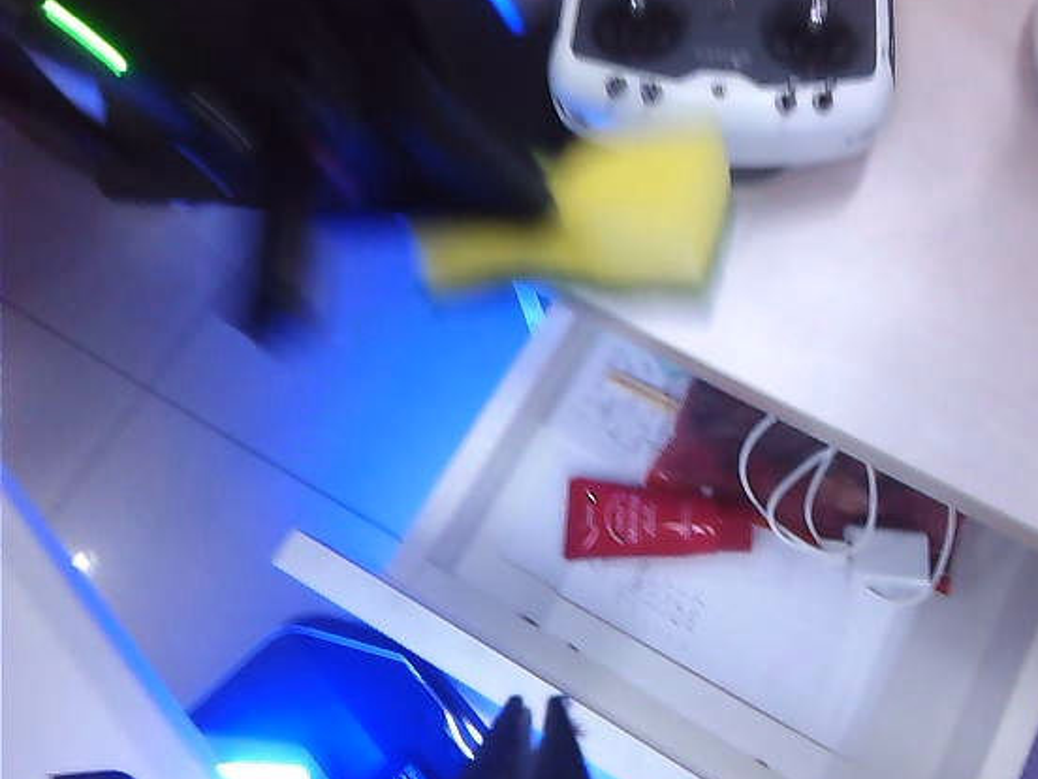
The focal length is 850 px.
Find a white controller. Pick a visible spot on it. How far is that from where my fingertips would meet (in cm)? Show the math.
Where the fingertips would meet: at (532, 708), depth ≈ 9.6 cm
White controller: at (758, 29), depth ≈ 43.3 cm
Forward = object depth - fingertip depth = 43.3 - 9.6 = 33.7 cm
Right of the fingertips ≈ 8.3 cm
Down from the fingertips ≈ -21.2 cm
Total distance = √(forward² + right² + down²) = √(33.7² + 8.3² + (-21.2)²) = 40.7 cm
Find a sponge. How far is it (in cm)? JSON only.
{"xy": [642, 204], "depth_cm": 27.6}
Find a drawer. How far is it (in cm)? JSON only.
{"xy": [754, 693], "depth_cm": 53.5}
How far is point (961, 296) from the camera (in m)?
0.440
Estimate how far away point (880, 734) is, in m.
0.525
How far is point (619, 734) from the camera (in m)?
0.401
